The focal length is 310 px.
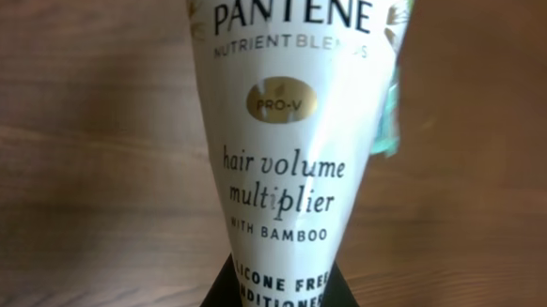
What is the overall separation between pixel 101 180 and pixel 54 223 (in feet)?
0.197

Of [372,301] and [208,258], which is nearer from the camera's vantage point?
[208,258]

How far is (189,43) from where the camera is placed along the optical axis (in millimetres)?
357

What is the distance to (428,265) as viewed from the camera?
0.574 metres

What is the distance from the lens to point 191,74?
36.0 centimetres

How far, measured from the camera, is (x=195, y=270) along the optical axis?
373 mm

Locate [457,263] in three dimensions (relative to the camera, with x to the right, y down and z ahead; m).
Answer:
(0.374, 0.224, 0.615)

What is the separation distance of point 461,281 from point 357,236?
31.5 cm

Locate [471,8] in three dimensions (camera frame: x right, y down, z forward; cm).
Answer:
(38.7, -28.3, 59.3)

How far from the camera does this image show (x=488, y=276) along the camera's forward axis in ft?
2.196

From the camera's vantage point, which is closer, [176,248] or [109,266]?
[109,266]

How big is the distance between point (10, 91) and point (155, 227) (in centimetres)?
19.4

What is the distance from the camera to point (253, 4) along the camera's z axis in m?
0.052

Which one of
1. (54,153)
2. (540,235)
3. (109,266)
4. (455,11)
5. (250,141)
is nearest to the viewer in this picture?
(250,141)

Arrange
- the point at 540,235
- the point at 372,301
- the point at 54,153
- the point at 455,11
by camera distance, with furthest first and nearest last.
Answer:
1. the point at 540,235
2. the point at 455,11
3. the point at 372,301
4. the point at 54,153

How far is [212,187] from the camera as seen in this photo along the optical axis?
1.241 ft

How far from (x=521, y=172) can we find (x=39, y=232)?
91.4cm

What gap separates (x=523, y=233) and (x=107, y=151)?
0.899 meters

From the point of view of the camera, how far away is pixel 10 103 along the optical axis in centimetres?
28.6

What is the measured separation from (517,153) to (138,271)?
0.811 m

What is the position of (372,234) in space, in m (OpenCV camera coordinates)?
(0.164, 0.134, 0.505)

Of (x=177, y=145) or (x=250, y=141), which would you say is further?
(x=177, y=145)

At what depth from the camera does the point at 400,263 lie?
539 mm
